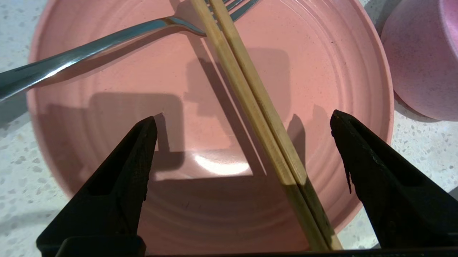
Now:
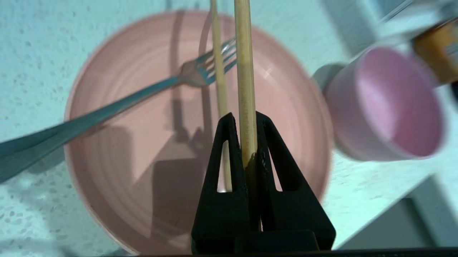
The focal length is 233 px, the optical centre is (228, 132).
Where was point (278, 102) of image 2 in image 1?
[315, 46]
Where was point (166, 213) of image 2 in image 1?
[174, 193]
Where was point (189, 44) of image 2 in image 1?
out of view
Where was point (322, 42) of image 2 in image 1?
out of view
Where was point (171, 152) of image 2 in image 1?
[178, 117]
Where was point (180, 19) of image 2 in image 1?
out of view
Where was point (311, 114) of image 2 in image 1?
[362, 59]
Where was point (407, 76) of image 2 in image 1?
out of view
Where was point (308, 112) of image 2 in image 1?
[359, 58]
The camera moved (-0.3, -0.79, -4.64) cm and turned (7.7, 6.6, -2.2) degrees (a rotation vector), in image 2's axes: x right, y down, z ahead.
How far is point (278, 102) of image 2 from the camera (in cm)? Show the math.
In image 1: (315, 46)
Lens distortion: small
With the camera's turn undone = (315, 46) rotated by (-7.7, -6.6, 2.2) degrees = (285, 85)
Disparity in y = 85 - 102 = -17 px
Pixels from centre = 85 - 132 = -47 px
Depth = (focal length * move down - pixels from centre * move ahead) / disparity = (233 * (-0.79) - (-47) * (-4.64)) / (-17) = (-184.07 - 218.08) / (-17) = -402.15 / (-17) = 23.7 cm
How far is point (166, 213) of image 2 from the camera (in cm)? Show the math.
In image 1: (174, 193)
Lens distortion: small
With the camera's turn undone = (174, 193) rotated by (-7.7, -6.6, 2.2) degrees = (138, 228)
Disparity in x = 138 - 166 = -28 px
Pixels from centre = 138 - 228 = -90 px
Depth = (focal length * move right - pixels from centre * move ahead) / disparity = (233 * (-0.3) - (-90) * (-4.64)) / (-28) = (-69.9 - 417.6) / (-28) = -487.5 / (-28) = 17.4 cm
